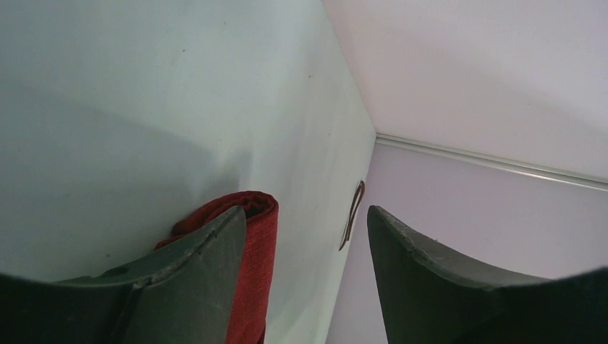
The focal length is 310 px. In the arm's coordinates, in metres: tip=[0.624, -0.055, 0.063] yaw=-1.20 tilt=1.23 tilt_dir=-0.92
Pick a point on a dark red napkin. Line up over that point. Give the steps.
Dark red napkin: pixel (258, 203)
Spot straight below the gripper: (220, 189)
Error right in the image: about 0.010 m
Error up in the image: about -0.013 m
Image right, in the arm's axes = (cos(yaw), sin(yaw)) = (cos(-1.20), sin(-1.20)) = (0.362, -0.932)
Image up, in the arm's axes = (-sin(yaw), cos(yaw)) = (0.932, 0.362)
Move = error right * image right + error up * image up = 0.010 * (0.362, -0.932) + (-0.013) * (0.932, 0.362) = (-0.008, -0.014) m
Goal = tip + move = (0.624, -0.055) + (-0.008, -0.014) = (0.616, -0.069) m
Distance to move = sqrt((-0.008)^2 + (-0.014)^2) = 0.016 m
Lined up before moving (within 0.02 m)? 0.016 < 0.02, so yes
